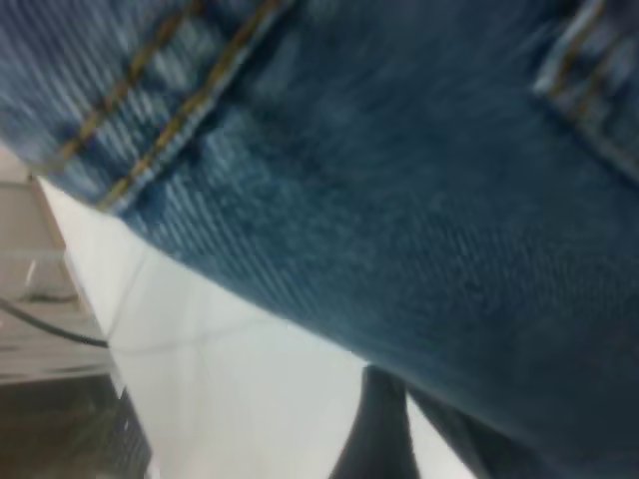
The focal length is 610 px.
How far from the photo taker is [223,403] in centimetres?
30.7

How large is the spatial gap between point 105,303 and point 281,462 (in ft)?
0.645

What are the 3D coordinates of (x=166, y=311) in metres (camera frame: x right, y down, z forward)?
(-0.086, 0.039, 0.354)

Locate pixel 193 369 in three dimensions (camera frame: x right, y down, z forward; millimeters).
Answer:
(-65, 68, 329)

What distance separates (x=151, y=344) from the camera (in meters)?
0.365

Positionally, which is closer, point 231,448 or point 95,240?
point 231,448

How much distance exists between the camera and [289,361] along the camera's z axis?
27.2cm

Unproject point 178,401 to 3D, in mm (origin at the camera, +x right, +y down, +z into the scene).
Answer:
(-75, 87, 338)

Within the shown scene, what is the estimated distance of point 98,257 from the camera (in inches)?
16.69

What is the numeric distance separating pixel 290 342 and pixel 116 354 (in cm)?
17.3

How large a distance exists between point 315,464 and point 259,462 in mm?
38

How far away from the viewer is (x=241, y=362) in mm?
299

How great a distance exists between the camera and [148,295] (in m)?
0.370

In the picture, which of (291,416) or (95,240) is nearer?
(291,416)

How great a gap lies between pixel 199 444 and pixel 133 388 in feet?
0.255

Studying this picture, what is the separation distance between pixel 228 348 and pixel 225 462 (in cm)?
5.6

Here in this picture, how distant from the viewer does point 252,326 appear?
29.3 cm

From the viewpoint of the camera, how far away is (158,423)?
0.353 metres

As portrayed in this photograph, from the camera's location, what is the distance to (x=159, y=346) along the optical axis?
35.7 cm

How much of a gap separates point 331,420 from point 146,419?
159mm

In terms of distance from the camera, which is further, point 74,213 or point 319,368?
point 74,213
